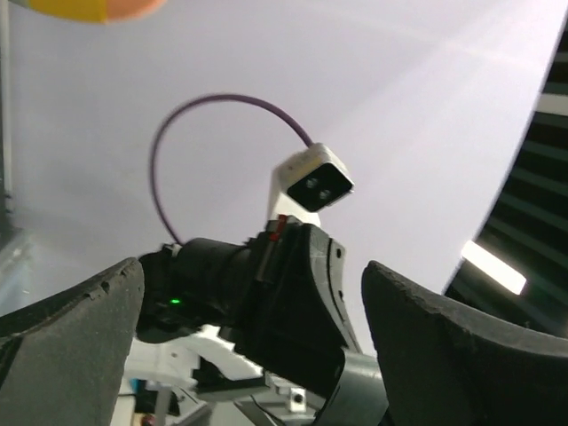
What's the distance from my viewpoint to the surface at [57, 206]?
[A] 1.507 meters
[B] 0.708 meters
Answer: B
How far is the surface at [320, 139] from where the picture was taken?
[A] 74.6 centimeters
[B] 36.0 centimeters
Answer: A
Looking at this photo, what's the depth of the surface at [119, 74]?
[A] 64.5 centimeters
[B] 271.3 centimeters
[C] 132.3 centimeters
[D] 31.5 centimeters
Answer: A
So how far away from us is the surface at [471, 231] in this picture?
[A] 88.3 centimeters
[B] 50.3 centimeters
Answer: A
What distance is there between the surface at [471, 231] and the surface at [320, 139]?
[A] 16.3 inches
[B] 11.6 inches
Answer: A
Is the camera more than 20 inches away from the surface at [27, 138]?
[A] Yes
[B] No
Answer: A
